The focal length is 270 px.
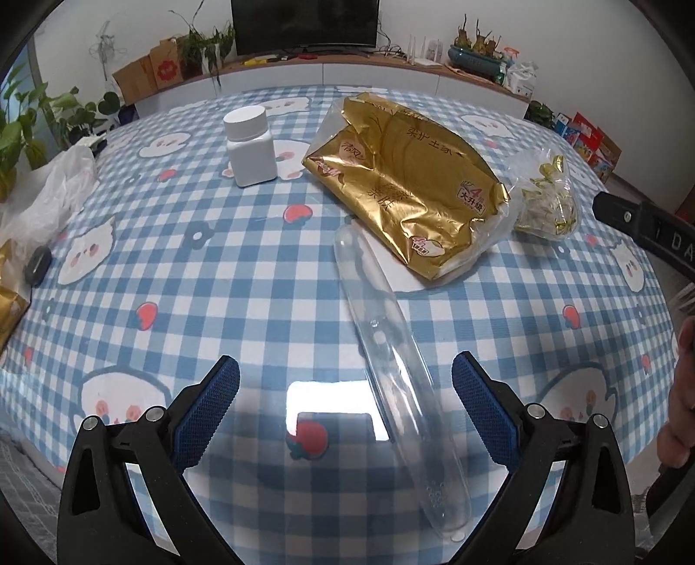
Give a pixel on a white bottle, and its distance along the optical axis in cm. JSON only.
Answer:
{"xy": [250, 146], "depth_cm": 19.3}

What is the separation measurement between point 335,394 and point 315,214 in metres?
0.14

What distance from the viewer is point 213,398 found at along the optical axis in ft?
0.28

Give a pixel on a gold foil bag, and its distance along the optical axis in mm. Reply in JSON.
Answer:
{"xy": [404, 183], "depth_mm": 205}

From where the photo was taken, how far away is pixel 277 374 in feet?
0.48

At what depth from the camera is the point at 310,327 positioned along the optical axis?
162mm

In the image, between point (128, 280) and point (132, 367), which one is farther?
point (128, 280)

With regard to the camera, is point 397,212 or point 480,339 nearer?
point 480,339

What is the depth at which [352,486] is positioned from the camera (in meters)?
0.11

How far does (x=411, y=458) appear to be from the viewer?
0.12 meters

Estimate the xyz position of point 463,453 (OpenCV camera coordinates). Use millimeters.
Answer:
(69, 98, 123)

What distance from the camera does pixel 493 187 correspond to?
0.477ft

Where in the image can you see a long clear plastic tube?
[393, 361]

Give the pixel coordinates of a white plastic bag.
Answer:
[48,196]

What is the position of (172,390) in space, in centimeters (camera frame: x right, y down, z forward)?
(-11.0, 6.6, 13.5)

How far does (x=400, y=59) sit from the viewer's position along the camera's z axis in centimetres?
99.3

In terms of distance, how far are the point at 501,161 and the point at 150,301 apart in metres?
0.41

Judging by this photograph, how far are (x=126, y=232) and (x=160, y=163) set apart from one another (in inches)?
4.87

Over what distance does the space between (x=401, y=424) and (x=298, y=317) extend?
90mm

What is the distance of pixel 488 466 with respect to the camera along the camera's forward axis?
0.383 feet

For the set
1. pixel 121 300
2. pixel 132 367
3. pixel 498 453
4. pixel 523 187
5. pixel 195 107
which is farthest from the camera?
pixel 195 107
